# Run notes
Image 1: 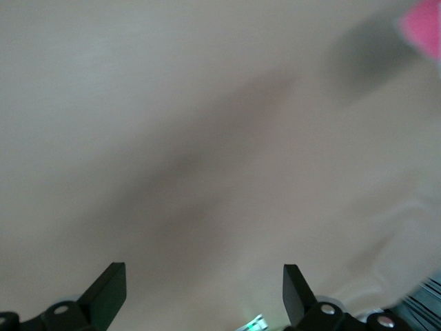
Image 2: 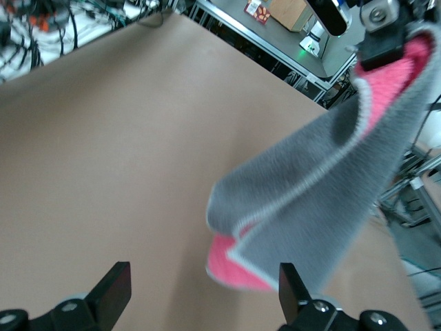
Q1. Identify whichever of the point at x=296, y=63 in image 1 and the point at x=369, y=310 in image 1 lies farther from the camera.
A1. the point at x=369, y=310 in image 1

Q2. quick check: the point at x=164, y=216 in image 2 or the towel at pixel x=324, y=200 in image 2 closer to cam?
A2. the towel at pixel x=324, y=200 in image 2

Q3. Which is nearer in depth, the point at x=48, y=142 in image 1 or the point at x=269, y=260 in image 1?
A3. the point at x=48, y=142 in image 1

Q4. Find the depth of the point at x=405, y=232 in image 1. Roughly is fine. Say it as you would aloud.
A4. seventy-one centimetres

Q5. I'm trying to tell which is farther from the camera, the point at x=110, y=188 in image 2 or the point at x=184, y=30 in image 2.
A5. the point at x=184, y=30 in image 2

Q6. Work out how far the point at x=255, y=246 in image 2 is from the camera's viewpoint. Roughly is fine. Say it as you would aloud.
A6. twenty-two centimetres

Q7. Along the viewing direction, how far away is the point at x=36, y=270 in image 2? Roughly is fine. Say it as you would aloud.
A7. thirty-seven centimetres

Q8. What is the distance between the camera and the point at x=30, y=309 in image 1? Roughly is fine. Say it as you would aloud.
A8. forty-five centimetres

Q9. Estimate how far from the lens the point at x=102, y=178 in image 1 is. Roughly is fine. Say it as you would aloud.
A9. forty-three centimetres

